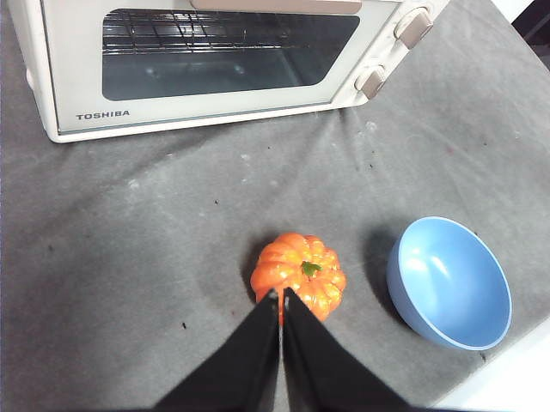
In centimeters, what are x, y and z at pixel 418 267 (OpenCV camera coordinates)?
(15.8, 7.0, 45.1)

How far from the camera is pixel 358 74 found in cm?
43.4

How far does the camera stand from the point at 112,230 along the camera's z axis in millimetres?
336

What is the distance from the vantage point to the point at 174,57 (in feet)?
1.401

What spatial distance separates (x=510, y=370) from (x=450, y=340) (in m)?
0.144

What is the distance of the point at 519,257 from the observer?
52.9 centimetres

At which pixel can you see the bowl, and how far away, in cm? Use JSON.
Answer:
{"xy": [448, 281], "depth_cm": 44.6}

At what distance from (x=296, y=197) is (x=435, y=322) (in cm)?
19.9

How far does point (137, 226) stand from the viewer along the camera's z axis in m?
0.346

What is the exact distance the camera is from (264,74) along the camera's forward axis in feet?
1.536

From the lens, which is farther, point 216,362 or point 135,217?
point 135,217

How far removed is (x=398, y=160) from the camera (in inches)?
20.69

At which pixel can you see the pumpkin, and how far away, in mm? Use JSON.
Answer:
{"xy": [298, 272], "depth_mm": 333}

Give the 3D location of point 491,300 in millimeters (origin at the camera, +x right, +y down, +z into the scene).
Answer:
(221, 99, 413)

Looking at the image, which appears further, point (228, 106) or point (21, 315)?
point (228, 106)

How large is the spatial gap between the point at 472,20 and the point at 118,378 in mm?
918

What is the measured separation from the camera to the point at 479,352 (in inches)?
16.90

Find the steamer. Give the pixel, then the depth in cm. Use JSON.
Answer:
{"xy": [206, 61], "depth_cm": 44.4}

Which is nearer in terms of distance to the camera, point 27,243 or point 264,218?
point 27,243

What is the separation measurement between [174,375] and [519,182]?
0.575m
